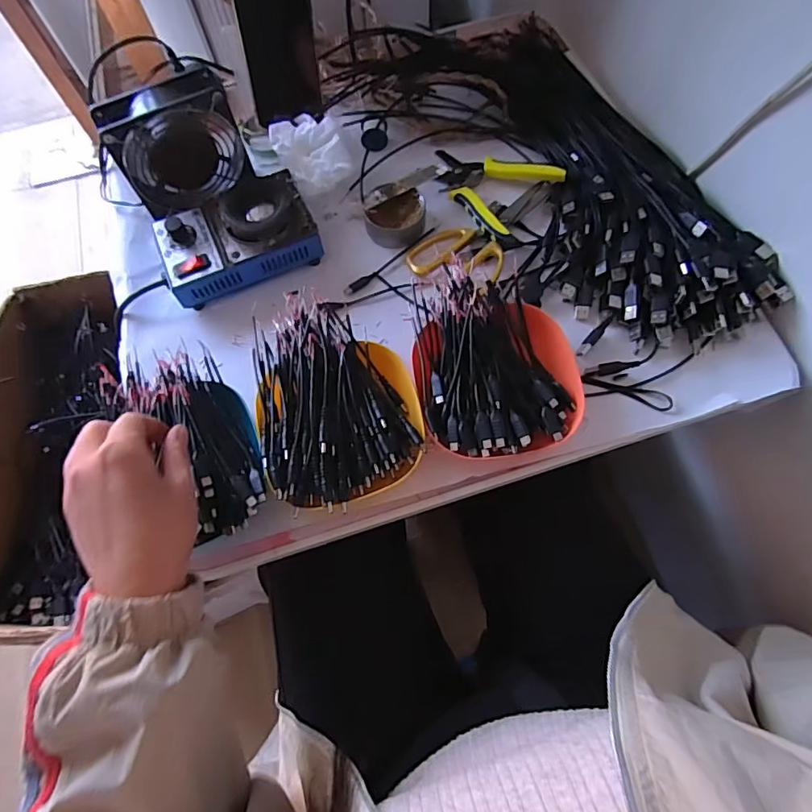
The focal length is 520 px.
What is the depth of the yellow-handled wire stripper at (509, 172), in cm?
54.6
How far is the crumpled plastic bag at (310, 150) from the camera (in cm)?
56.4
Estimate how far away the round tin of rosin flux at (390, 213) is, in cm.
54.0
